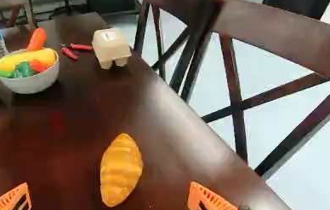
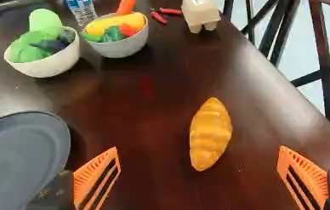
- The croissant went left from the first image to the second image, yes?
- no
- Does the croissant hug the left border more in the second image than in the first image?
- no
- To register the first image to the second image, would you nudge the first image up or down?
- up
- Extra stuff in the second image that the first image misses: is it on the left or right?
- left
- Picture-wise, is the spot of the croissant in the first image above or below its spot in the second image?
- below
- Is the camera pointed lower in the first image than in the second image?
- no
